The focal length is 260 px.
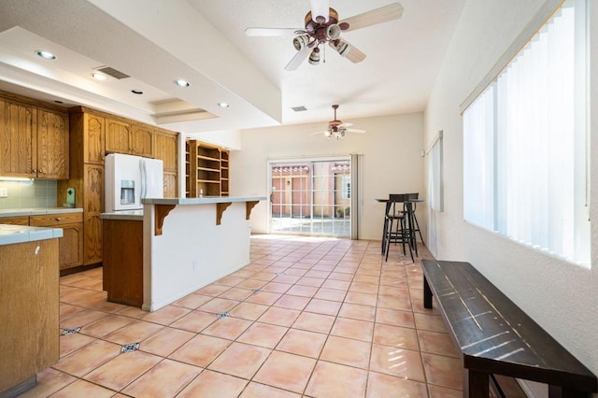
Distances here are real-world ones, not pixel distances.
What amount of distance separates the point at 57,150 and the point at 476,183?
5.28 metres

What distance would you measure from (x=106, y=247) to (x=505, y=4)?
12.9ft

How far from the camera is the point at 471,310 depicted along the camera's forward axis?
1.48 metres

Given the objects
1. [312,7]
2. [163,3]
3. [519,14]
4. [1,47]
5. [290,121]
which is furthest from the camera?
[290,121]

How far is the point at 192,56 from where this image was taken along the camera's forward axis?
8.38 ft

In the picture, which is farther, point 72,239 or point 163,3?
point 72,239

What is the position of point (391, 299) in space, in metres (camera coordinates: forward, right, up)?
(2.77, 0.98, -1.06)

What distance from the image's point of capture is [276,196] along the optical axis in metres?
7.49

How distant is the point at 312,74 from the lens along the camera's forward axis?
3898 millimetres

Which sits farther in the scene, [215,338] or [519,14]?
[215,338]

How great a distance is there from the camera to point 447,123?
332 cm

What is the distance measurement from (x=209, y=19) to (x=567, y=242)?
10.7 ft

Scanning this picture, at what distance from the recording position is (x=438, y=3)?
2.49 metres

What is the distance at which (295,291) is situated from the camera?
304 centimetres

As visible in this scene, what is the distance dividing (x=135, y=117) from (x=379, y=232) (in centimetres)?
560

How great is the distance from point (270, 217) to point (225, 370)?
587 cm

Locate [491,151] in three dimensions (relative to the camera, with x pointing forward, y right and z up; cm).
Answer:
(193, 142, 35)

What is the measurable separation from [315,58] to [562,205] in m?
2.25

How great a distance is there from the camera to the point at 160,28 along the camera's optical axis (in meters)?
2.20

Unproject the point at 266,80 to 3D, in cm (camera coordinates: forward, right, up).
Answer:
(405, -50, 183)

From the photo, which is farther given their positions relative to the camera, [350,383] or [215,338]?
[215,338]

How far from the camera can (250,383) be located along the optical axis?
154 centimetres

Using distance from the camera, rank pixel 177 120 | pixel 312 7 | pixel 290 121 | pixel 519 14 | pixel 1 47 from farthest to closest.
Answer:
pixel 290 121 → pixel 177 120 → pixel 1 47 → pixel 312 7 → pixel 519 14
